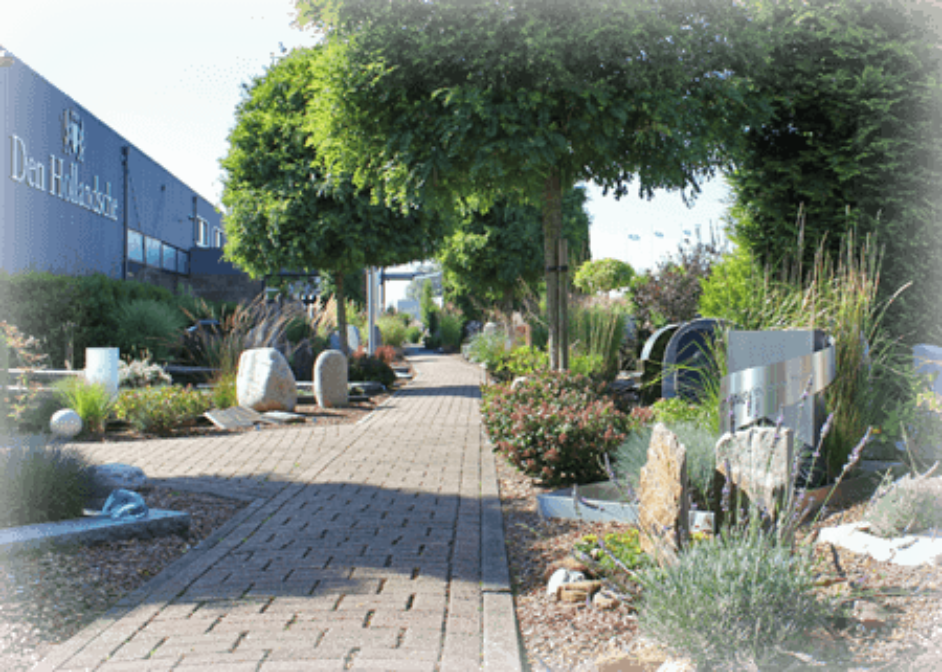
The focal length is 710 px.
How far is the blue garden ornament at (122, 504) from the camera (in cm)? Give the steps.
Opposite edges: (101, 511), (148, 508)
Actual size ≈ 30.2 cm
Apparent size = √((148 − 101)² + (511 − 508)²) = 47 px
Distance from the camera = focal length × actual size / apparent size = 710 × 30.2 / 47 = 456.2 cm
